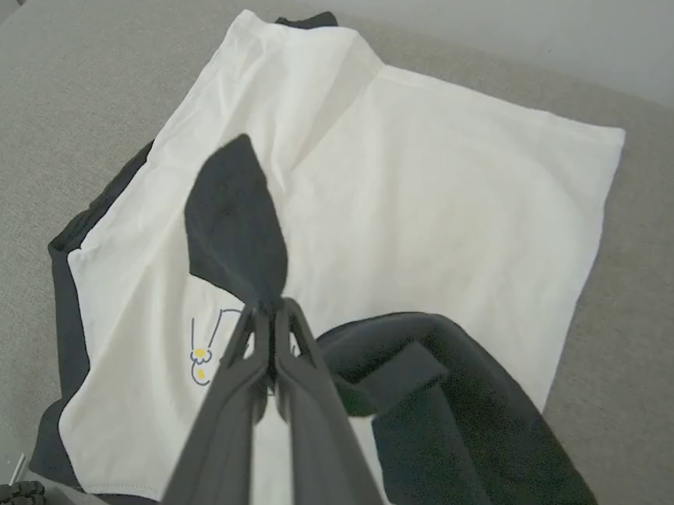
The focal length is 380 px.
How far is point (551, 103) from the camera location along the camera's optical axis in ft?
1.15

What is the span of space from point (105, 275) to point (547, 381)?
0.986 feet

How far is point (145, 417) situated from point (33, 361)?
0.11 meters

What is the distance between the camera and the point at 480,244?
27.4 centimetres

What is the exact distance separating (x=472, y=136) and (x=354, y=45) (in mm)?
134

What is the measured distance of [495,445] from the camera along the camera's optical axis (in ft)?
0.73

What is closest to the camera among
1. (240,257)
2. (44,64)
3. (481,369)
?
(240,257)

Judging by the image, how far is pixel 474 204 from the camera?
0.29 metres

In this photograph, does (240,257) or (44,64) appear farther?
(44,64)

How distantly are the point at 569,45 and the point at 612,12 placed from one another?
49mm

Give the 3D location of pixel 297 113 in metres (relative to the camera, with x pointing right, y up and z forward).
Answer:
(-0.034, 0.116, 0.322)

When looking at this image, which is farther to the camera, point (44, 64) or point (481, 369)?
point (44, 64)

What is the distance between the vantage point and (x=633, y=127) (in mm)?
340

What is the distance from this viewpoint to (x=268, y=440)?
23.3cm

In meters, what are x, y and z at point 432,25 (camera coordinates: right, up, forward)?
(0.119, 0.291, 0.515)

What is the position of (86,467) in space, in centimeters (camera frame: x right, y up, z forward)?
(-16.4, -14.3, 22.7)

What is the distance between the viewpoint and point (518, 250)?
0.27 m

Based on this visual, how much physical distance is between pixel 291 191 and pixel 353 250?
67mm

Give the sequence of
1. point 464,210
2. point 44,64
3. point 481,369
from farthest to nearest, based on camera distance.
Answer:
point 44,64, point 464,210, point 481,369

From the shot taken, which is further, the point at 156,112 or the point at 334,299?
the point at 156,112

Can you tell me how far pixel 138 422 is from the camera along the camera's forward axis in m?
0.24

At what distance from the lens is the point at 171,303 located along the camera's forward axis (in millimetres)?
259

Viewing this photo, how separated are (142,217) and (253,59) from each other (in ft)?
0.62
